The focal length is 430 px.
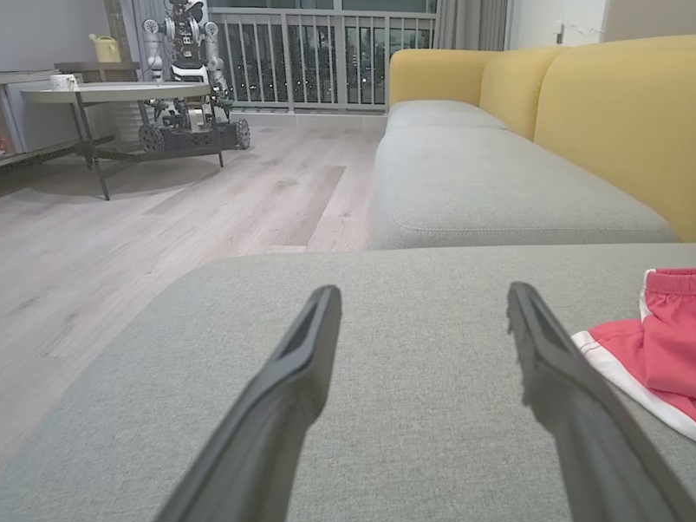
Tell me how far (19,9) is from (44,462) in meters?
3.255

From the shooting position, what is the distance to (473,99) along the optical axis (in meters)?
2.791

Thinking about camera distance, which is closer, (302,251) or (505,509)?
(505,509)

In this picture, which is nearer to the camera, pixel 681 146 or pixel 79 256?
pixel 681 146

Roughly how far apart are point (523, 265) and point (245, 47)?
4.215 meters

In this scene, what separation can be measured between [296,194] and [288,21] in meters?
2.560

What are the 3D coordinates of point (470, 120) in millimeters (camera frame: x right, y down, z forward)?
(565, -657, 1899)

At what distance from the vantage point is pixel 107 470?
28.3 cm

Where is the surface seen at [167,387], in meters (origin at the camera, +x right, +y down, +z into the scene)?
(-0.134, 0.096, 0.345)

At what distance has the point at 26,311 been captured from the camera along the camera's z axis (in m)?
1.232

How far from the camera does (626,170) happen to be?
926mm

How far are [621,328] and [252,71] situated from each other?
14.249 feet

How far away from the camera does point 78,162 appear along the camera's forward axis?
9.176ft

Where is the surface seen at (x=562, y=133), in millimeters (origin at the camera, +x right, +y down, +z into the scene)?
(728, -437, 1344)

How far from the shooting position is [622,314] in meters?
0.354

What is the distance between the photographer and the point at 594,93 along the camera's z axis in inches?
44.09

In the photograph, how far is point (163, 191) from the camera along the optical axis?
2.209 m

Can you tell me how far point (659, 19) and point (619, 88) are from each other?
2.033 ft

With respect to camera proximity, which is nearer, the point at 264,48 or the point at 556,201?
the point at 556,201

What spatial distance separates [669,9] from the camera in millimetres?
1222

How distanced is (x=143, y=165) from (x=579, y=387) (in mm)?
2978

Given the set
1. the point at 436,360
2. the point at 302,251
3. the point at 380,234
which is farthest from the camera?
the point at 302,251

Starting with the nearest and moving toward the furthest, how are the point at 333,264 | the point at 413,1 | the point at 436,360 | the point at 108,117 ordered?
the point at 436,360
the point at 333,264
the point at 108,117
the point at 413,1
